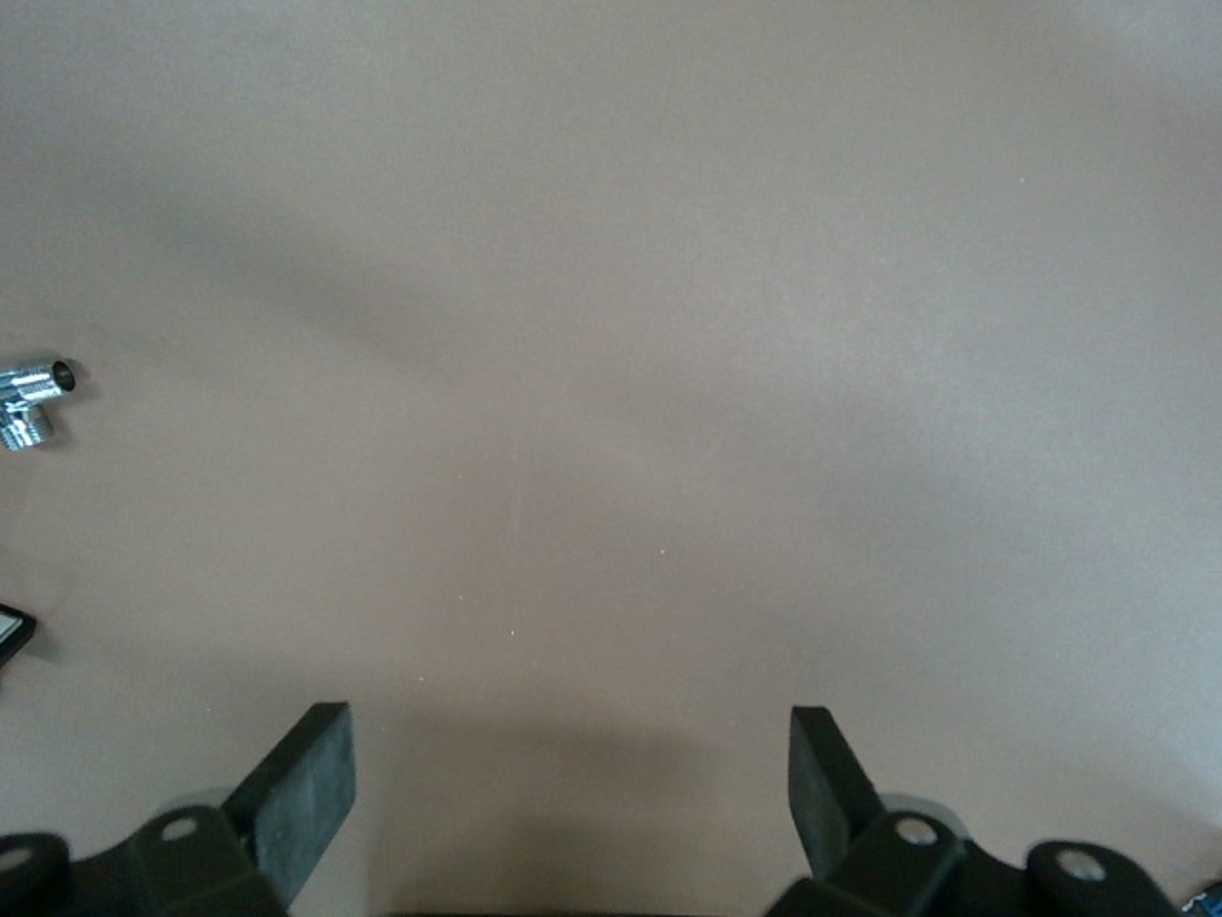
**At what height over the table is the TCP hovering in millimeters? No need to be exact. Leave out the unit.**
229

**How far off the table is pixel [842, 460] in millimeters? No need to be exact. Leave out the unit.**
0

